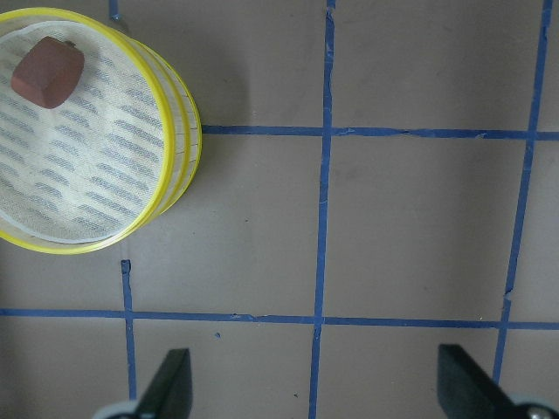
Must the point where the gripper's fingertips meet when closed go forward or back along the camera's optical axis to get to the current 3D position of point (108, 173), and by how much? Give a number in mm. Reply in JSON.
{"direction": "forward", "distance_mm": 244}

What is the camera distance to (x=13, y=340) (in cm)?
53.9

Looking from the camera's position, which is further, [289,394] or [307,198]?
[289,394]

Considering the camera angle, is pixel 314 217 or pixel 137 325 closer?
pixel 314 217

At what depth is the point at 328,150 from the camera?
1.564ft

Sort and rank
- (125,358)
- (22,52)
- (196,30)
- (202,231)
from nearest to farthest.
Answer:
(22,52) < (196,30) < (202,231) < (125,358)

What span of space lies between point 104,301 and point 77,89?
0.272 metres

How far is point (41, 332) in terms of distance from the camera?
1.756 feet

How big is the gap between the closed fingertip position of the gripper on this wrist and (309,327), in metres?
0.377

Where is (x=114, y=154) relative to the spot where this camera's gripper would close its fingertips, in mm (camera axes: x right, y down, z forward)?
(-176, -112, 240)

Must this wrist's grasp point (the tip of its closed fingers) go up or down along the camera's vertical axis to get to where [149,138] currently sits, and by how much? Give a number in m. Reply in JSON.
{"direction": "up", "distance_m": 0.127}

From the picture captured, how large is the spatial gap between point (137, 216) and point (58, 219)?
8.1cm

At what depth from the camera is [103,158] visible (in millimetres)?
401

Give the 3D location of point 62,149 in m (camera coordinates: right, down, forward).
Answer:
(-0.216, -0.059, 0.401)

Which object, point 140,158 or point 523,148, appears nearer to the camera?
point 140,158

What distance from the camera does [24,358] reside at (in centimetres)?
54.3

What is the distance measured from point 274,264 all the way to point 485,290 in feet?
0.868

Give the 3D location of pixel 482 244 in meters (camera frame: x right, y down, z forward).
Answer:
(0.245, 0.043, 0.494)

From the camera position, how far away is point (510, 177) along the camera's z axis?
47.5 cm

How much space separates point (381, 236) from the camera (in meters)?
0.496

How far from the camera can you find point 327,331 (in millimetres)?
524

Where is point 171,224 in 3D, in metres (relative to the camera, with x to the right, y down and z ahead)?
(-0.135, 0.019, 0.502)

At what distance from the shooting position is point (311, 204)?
0.491 meters

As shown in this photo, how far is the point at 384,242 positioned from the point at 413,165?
98 millimetres

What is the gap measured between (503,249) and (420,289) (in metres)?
0.110

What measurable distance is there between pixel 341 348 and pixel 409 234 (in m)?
0.173

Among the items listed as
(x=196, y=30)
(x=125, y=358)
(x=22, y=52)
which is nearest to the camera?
(x=22, y=52)
